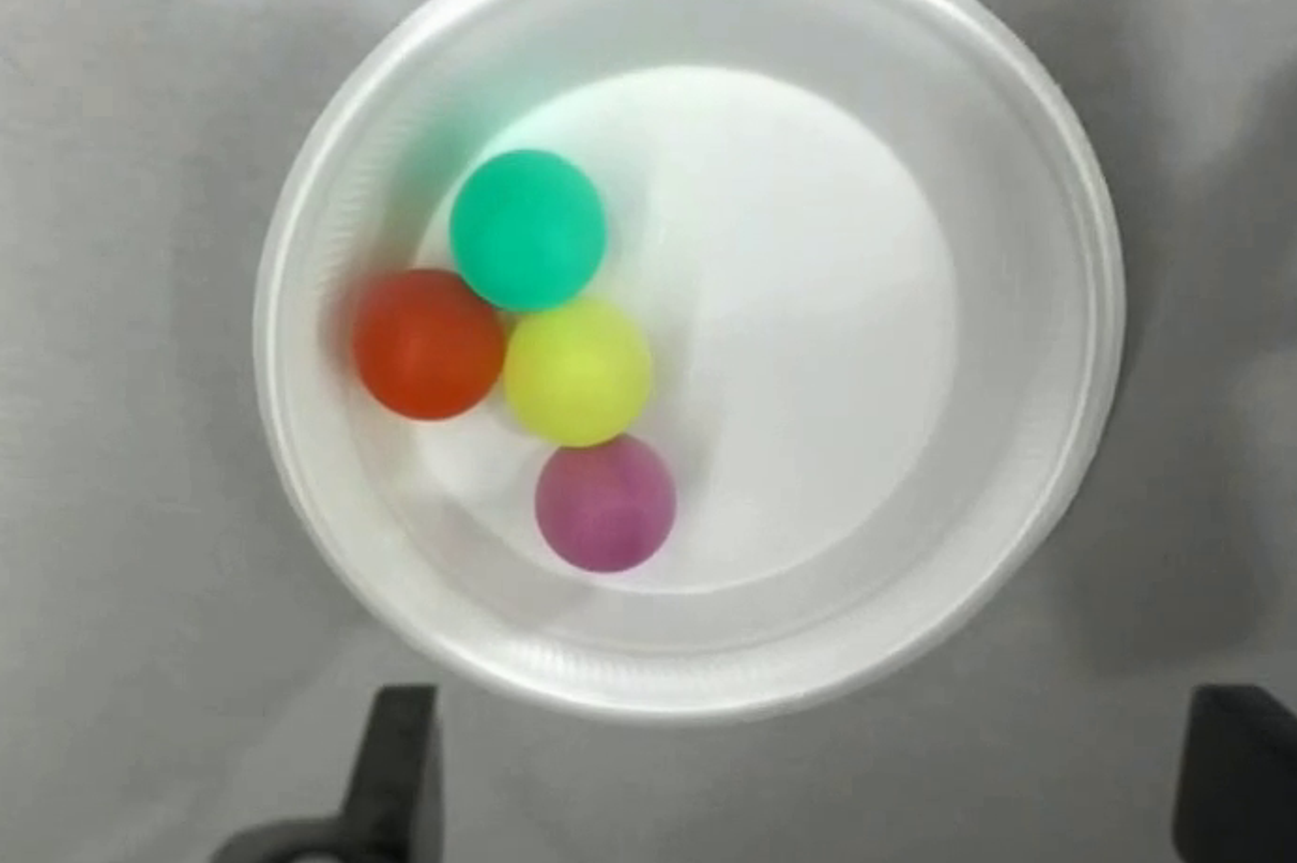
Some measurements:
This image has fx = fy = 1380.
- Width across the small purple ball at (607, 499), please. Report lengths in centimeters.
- 3.7 cm.
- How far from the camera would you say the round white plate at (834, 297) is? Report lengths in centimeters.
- 36.9 cm.
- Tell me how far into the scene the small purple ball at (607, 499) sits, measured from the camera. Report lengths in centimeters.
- 36.4 cm.
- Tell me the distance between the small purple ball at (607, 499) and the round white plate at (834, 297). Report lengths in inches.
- 3.2 in.
